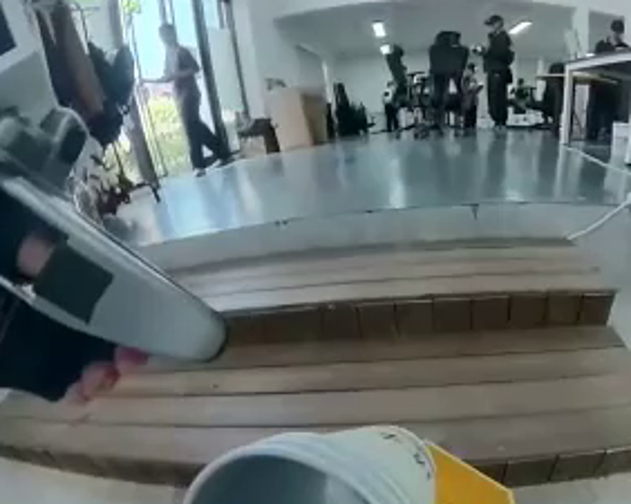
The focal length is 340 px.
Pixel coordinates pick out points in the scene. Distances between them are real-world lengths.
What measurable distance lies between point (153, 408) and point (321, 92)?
214.15 inches

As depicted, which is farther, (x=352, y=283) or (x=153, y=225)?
(x=153, y=225)

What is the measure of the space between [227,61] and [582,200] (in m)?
5.298

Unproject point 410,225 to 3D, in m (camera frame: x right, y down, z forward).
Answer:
(0.272, -0.086, 0.987)

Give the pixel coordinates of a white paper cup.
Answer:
(303,498)

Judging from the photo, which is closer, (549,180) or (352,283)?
(352,283)

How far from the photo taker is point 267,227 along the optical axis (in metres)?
1.106

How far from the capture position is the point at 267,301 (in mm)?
817

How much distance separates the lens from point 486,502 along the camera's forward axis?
0.202 meters

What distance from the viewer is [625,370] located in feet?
1.455

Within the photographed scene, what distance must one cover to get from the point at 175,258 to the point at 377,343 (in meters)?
0.818

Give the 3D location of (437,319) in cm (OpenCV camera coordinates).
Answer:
(26.0, 13.9, 68.9)

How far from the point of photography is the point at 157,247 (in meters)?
1.226

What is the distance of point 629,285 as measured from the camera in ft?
2.663

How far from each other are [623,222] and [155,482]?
55.49 inches

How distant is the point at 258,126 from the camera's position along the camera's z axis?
490.3 cm

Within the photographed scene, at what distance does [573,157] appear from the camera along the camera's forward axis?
1.771m

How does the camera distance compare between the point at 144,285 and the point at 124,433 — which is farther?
the point at 124,433
